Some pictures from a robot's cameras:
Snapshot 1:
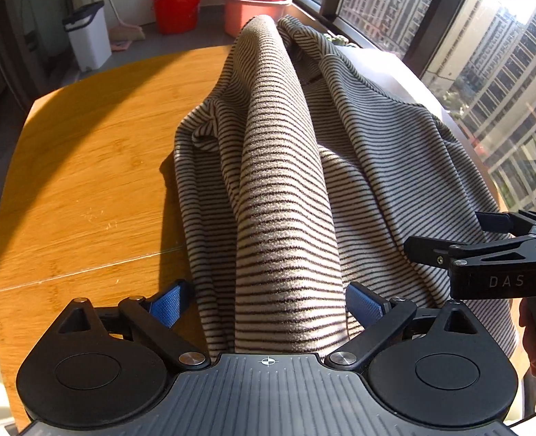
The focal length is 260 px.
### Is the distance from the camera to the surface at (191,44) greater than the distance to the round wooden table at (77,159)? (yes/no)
Yes.

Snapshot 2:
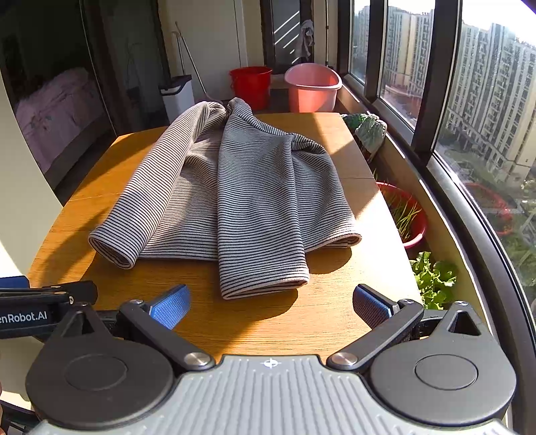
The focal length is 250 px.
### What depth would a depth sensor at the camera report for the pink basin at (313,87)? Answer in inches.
53.9 inches.

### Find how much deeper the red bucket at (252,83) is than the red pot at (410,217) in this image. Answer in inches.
32.3 inches.

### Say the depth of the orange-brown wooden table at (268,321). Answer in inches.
8.6 inches.

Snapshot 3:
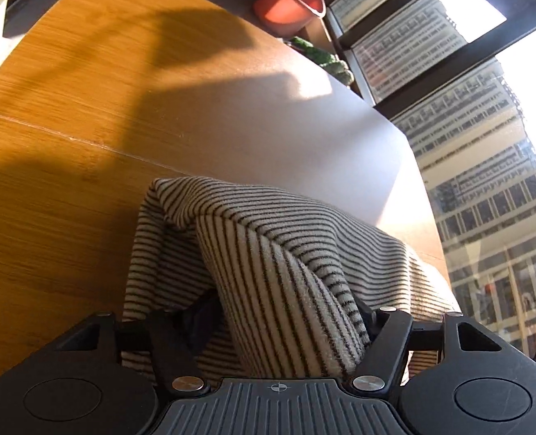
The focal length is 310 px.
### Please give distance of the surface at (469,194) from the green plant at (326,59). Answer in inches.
38.7 inches.

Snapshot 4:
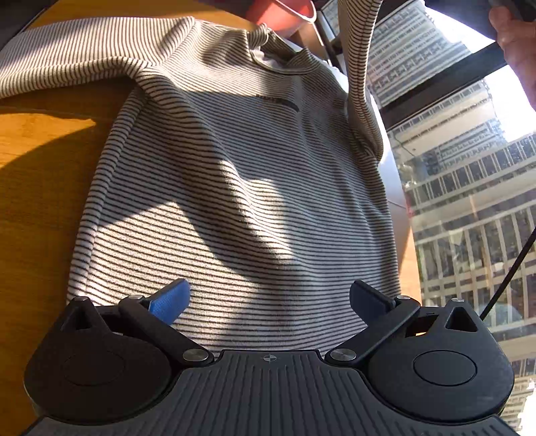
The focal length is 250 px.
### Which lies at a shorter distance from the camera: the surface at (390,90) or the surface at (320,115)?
The surface at (320,115).

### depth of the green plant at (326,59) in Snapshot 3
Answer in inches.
56.7 inches.

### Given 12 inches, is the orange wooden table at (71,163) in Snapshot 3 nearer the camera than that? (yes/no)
Yes.

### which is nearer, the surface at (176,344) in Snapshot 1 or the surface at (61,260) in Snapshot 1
The surface at (176,344) in Snapshot 1.

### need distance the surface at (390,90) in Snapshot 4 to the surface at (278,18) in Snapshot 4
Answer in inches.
29.8 inches.

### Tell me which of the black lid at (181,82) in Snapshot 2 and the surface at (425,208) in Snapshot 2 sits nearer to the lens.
The surface at (425,208) in Snapshot 2.

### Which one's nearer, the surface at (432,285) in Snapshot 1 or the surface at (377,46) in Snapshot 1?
The surface at (432,285) in Snapshot 1.

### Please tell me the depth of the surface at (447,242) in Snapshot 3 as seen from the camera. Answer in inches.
40.2 inches.

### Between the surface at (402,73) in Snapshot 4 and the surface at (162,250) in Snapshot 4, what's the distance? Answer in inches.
51.2 inches.

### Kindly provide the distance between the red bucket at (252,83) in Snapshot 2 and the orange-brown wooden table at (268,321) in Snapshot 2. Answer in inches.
71.6 inches.

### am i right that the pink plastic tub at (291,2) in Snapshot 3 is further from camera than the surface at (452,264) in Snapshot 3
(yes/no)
Yes.

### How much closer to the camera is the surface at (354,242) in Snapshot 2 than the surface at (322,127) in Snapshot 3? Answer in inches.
1.9 inches.

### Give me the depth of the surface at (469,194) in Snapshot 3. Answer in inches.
38.4 inches.

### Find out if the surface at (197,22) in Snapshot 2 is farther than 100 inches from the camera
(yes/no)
No.

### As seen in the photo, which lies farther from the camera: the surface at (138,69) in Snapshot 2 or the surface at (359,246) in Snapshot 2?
The surface at (138,69) in Snapshot 2.

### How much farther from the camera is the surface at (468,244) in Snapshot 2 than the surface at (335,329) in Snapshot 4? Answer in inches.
16.0 inches.

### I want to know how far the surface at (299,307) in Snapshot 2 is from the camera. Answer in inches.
8.9 inches.

